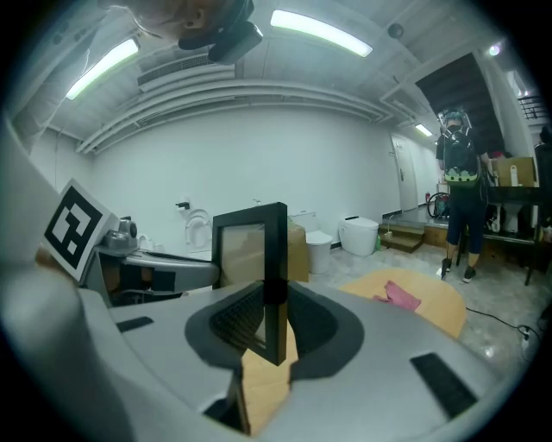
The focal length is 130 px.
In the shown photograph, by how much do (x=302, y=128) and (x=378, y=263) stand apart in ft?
7.032

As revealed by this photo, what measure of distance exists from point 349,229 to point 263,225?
1.868 meters

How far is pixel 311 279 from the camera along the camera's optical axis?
4.286ft

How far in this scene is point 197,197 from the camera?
1558 millimetres

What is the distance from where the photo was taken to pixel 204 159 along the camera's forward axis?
1532 millimetres

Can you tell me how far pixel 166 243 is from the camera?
4.923 ft

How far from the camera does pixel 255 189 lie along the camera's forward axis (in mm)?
1686

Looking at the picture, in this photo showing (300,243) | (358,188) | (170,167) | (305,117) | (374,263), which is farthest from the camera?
(358,188)

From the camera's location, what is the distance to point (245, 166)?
5.376 feet

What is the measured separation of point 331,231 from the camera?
193.6 centimetres

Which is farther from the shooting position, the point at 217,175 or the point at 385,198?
the point at 385,198

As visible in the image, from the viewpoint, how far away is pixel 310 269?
1.403 meters

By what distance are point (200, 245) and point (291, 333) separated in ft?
4.566

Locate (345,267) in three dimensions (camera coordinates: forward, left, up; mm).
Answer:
(1394, -828, -572)

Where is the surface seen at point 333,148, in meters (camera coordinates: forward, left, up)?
(1.861, -0.929, 1.135)

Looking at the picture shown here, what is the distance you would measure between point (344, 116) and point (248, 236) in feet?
9.556

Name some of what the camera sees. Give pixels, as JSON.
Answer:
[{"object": "pink cloth", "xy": [397, 293]}, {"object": "person", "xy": [461, 198]}, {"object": "tabletop", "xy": [443, 301]}]

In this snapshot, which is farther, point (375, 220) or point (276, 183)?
point (375, 220)
